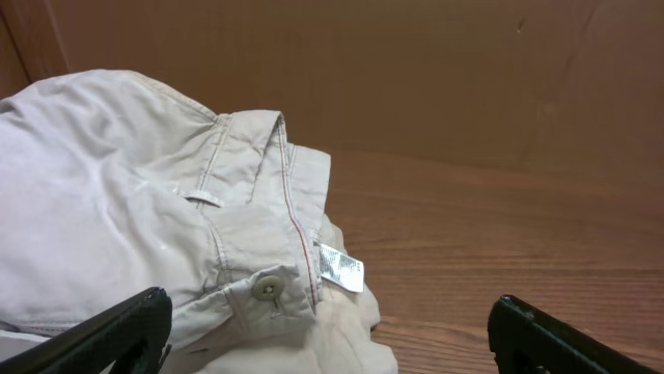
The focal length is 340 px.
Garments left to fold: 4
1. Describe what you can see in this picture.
A crumpled pale garment with a button and a white tag lies on a brown wooden surface, with two dark gripper fingers at the bottom of the view.
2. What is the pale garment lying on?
A brown wooden surface
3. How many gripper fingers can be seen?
Two gripper fingers can be seen.
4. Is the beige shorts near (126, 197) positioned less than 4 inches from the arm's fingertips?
no
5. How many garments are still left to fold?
There are 4 garments left to fold.
